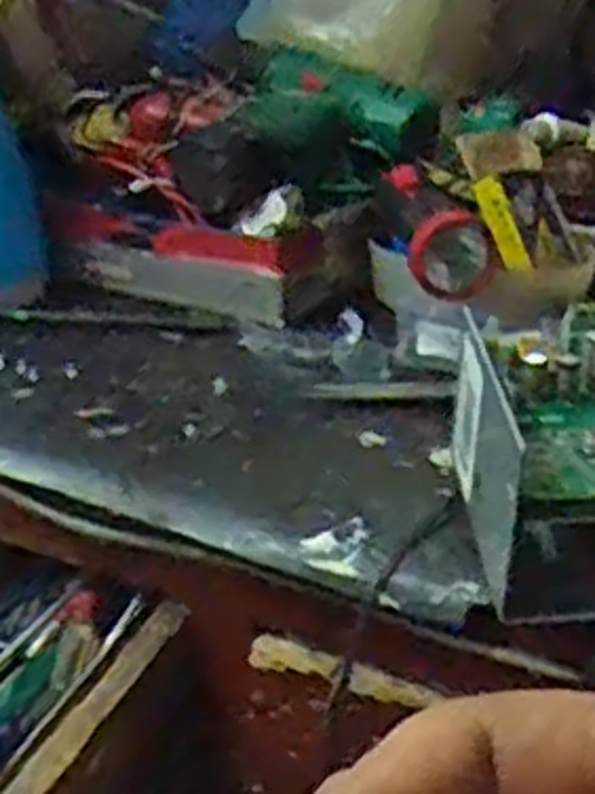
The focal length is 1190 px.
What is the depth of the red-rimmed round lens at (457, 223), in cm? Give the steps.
Opposite edges: (452, 208), (452, 301)
Actual size: about 4.9 cm
Size in pixels = 301 - 208 = 93 px
Depth = focal length * actual size / size in pixels = 1190 * 4.9 / 93 = 62.7 cm
